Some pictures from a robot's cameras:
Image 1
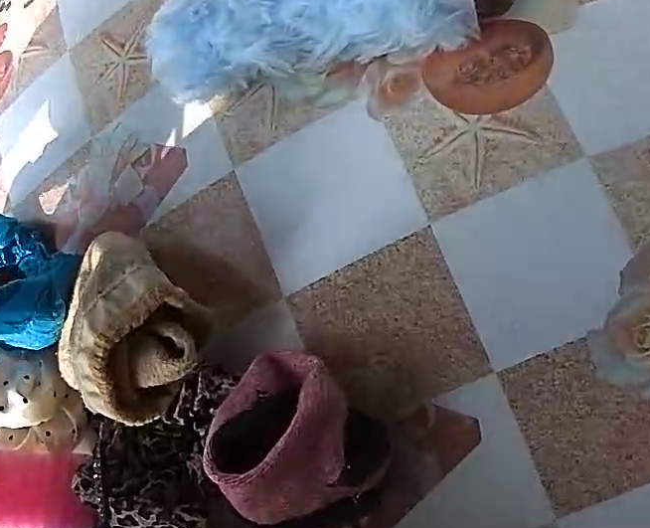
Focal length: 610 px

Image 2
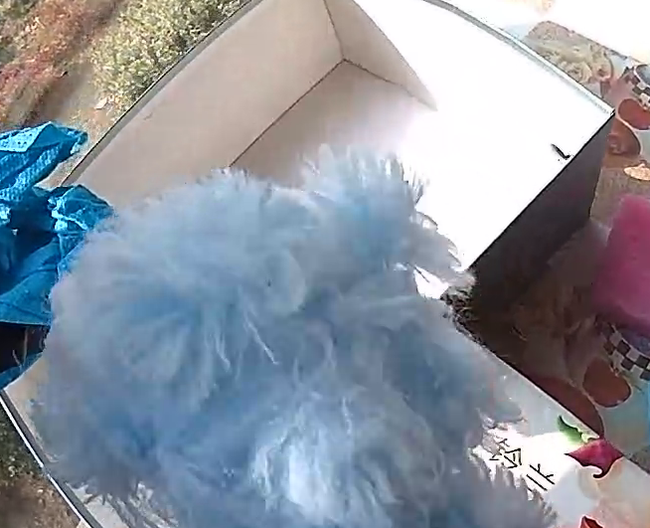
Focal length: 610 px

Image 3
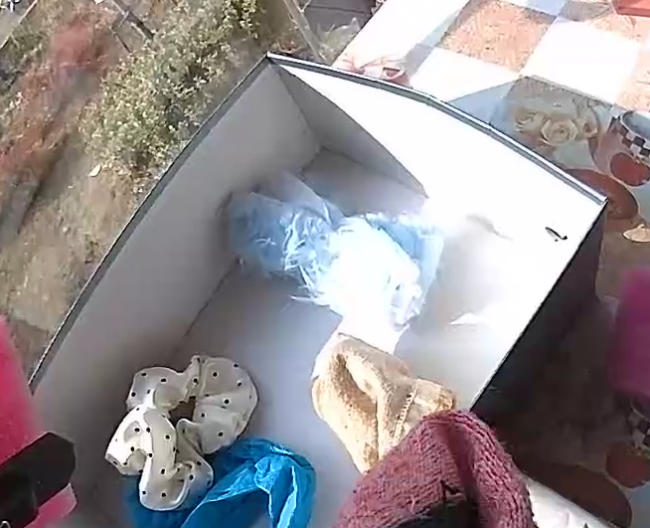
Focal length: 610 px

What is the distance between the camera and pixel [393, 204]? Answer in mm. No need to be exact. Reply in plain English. Looks like 373 mm.
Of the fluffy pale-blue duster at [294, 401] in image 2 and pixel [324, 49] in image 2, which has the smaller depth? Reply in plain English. The fluffy pale-blue duster at [294, 401] in image 2, by the look of it.
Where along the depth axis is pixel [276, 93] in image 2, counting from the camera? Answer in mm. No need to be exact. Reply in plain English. Roughly 390 mm.
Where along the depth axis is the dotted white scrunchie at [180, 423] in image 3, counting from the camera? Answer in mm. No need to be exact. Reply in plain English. Approximately 335 mm.
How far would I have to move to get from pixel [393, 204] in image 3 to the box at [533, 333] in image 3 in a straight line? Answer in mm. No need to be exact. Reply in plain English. About 155 mm.
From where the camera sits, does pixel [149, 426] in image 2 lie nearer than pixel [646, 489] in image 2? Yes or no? yes
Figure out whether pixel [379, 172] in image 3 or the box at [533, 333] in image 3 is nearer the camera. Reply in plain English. The nearer one is the box at [533, 333] in image 3.
